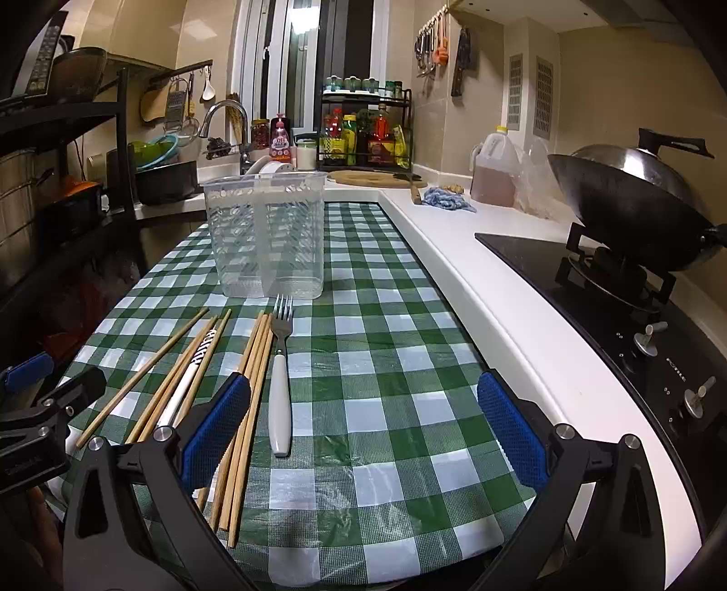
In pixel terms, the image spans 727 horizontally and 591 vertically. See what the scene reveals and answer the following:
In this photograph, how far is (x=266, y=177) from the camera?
10.69 inches

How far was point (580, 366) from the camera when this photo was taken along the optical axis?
0.177 meters

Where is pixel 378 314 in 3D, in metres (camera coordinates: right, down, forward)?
(0.018, 0.019, 0.326)

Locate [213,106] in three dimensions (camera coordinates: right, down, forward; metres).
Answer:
(-0.584, -0.749, 0.783)

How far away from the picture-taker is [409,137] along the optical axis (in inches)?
40.84

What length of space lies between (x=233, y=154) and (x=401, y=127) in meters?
0.756

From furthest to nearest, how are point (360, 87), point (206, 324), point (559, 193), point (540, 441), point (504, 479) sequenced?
point (360, 87) > point (559, 193) > point (206, 324) > point (504, 479) > point (540, 441)

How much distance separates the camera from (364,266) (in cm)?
43.6

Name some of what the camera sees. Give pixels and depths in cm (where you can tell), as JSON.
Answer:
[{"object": "white counter", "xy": [477, 282], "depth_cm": 29.2}, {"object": "oil jug", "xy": [495, 168], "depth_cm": 67.7}, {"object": "white-handled fork", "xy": [280, 387], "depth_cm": 22.3}, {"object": "wok", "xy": [636, 196]}, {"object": "spice rack", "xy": [364, 132], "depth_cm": 107.1}]

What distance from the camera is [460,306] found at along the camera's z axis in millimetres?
295

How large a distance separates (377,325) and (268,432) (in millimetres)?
166

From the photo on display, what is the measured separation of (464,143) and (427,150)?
0.575ft

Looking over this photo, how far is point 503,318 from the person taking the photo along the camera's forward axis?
0.766 feet

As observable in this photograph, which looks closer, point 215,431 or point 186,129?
point 215,431

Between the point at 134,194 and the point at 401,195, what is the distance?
0.866 m

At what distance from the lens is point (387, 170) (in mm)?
1053

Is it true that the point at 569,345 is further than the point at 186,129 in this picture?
No

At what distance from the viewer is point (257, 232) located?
1.004 feet
